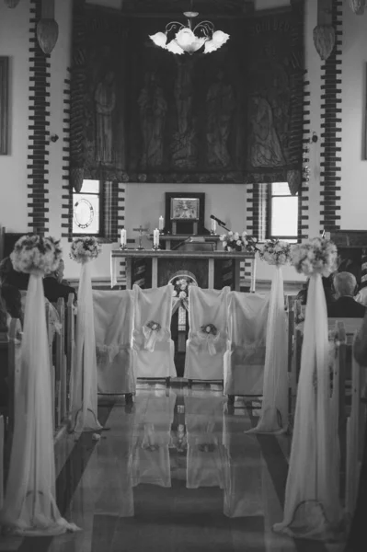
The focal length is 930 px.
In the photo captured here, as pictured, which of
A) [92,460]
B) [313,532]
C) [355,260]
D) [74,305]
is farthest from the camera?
[355,260]

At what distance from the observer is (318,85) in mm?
15375

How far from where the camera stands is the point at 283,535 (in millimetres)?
5301

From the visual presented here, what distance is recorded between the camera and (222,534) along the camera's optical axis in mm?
5281

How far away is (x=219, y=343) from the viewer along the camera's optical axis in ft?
33.1

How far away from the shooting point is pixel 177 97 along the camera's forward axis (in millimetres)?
16375

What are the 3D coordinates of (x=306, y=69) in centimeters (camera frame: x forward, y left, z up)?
(1552, -207, 346)

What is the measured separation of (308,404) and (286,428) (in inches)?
103

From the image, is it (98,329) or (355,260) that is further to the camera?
(355,260)

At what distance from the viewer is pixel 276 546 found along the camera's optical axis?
16.7 feet

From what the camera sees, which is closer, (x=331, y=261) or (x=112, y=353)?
(x=331, y=261)

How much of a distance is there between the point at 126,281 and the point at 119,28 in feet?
15.4

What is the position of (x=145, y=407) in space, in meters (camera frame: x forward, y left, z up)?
(9.18, 0.37, -1.30)

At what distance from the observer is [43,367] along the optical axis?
551 centimetres

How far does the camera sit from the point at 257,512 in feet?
18.7

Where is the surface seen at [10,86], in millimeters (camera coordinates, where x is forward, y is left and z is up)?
(15102, 2822, 3100)

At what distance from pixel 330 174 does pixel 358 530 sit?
11141mm

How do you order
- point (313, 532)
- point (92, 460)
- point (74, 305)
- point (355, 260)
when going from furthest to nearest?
point (355, 260) > point (74, 305) > point (92, 460) > point (313, 532)

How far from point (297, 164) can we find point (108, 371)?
7275 millimetres

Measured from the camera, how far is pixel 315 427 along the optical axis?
5504 millimetres

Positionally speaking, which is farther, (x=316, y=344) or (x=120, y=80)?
(x=120, y=80)

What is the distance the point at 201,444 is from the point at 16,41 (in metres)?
9.60

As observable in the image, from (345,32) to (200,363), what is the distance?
24.1 feet
